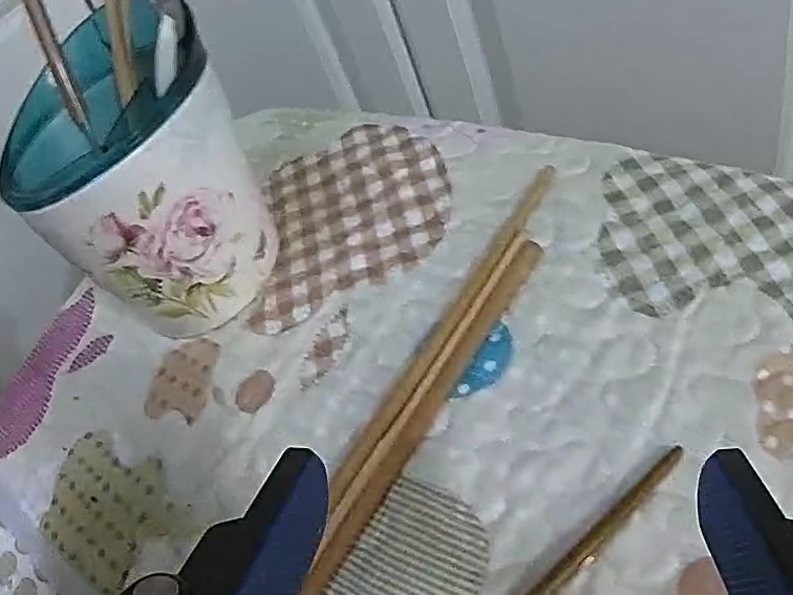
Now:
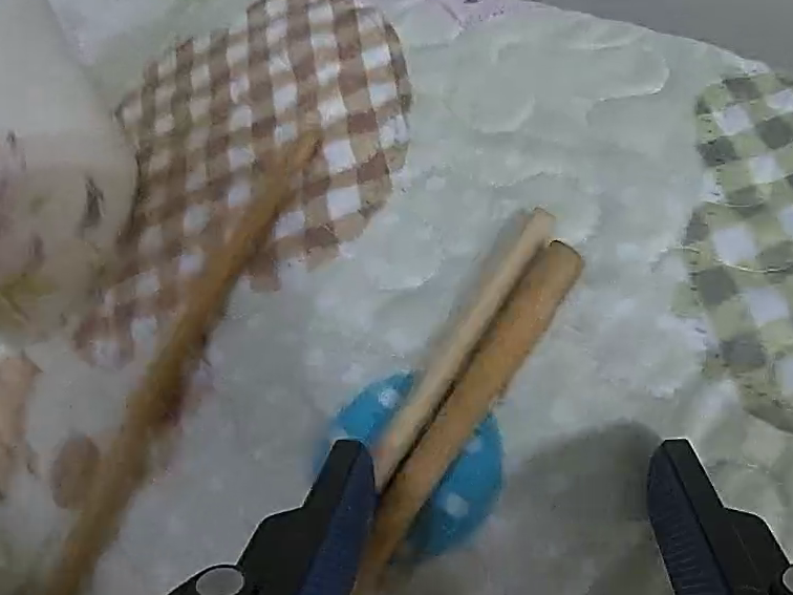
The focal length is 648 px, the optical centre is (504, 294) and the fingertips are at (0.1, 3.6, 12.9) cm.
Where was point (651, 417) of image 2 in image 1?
[583, 316]
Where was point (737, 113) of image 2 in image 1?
[627, 177]
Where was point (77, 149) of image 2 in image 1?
[255, 211]
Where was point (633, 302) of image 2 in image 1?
[572, 269]
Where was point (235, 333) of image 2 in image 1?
[362, 307]
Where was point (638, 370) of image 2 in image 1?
[576, 298]
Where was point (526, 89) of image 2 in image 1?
[515, 177]
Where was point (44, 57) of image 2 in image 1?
[238, 155]
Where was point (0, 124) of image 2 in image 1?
[225, 186]
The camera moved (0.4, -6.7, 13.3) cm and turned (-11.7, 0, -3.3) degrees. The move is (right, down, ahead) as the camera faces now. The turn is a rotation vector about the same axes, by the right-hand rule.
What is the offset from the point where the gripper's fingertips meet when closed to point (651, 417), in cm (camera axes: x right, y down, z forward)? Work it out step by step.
Match in image 1: (583, 316)
Lens distortion: small
With the camera's turn undone = (583, 316) rotated by (11.7, 0, 3.3) degrees = (586, 187)
Disparity in y = 187 - 417 = -230 px
Pixels from centre = 187 - 294 = -107 px
Depth = (focal length × move down - pixels from centre × move ahead) / disparity = (648 × (-6.7) - (-107) × 13.3) / (-230) = (-4341.6 - (-1423.1)) / (-230) = -2918.5 / (-230) = 12.7 cm
Right of the camera = (x - centre x) × depth / focal length = (651 - 504) × 12.7 / 648 = 2.9 cm
Down from the camera = (y - centre y) × depth / focal length = (417 - 294) × 12.7 / 648 = 2.4 cm
Offset = (right, down, depth) - fingertips = (2.9, 2.4, 12.7) - (0.1, 3.6, 12.9) = (2.8, -1.2, -0.2) cm
Between the fingers? maybe
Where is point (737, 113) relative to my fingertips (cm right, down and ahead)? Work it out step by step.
Match in image 1: (627, 177)
Lens distortion: too large to triangulate
Depth ≈ 15.2 cm
Right of the camera ≈ 5.9 cm
Down from the camera ≈ -4.6 cm
Offset = (right, down, depth) - fingertips = (5.9, -4.6, 15.2) - (0.1, 3.6, 12.9) = (5.8, -8.2, 2.3) cm
Between the fingers? no
